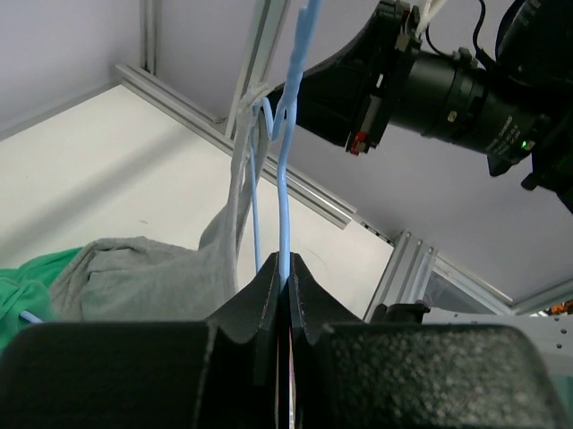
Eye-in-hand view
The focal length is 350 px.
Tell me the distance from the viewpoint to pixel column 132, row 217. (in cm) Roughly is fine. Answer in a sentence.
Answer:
The camera's distance to pixel column 132, row 217 comes out to 60 cm.
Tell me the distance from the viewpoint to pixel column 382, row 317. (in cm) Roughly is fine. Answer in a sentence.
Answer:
The camera's distance to pixel column 382, row 317 comes out to 60 cm.
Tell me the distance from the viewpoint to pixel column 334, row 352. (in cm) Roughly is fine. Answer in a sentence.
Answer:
The camera's distance to pixel column 334, row 352 comes out to 3 cm.
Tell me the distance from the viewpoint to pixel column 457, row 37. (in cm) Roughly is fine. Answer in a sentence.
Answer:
The camera's distance to pixel column 457, row 37 comes out to 50 cm.
